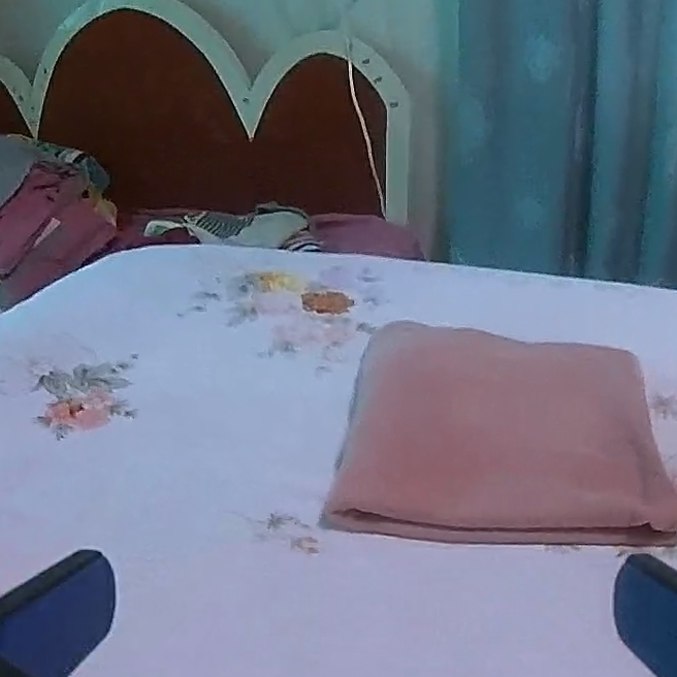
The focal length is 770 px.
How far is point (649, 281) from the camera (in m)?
1.660
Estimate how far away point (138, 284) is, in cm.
82.1
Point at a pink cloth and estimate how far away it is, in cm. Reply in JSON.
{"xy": [501, 442], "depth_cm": 54.9}
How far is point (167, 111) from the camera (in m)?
1.710
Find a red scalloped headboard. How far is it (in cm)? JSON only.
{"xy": [201, 132], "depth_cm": 172.1}
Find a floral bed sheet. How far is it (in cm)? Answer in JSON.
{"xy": [181, 483], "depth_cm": 50.1}
